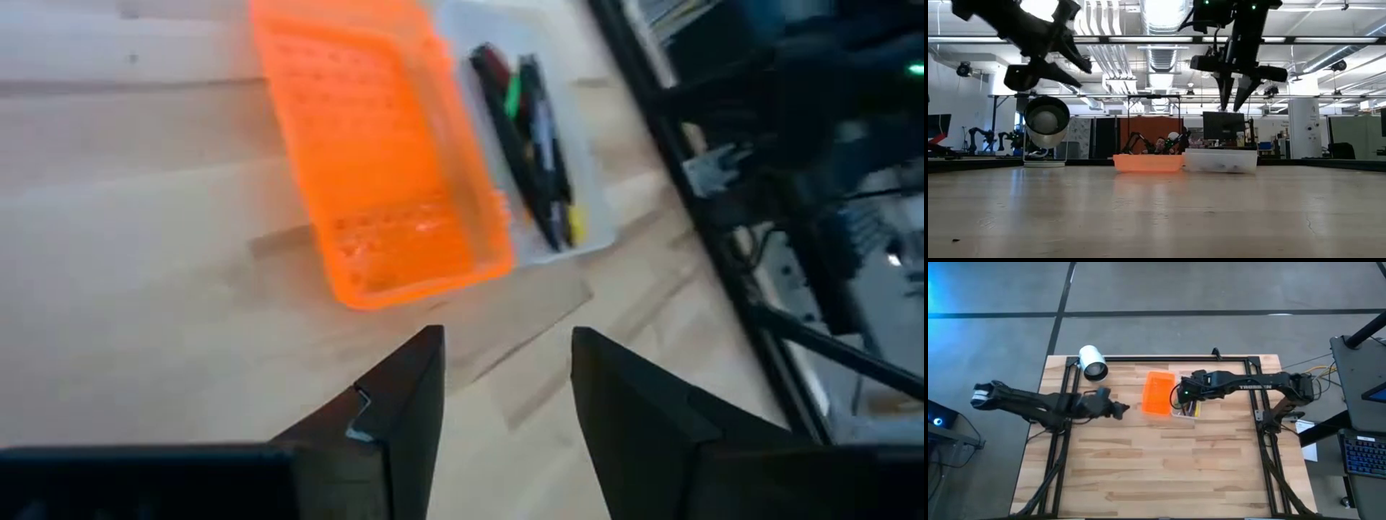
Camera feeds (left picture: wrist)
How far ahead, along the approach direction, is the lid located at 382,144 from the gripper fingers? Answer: approx. 26.1 centimetres
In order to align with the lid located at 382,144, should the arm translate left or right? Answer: left
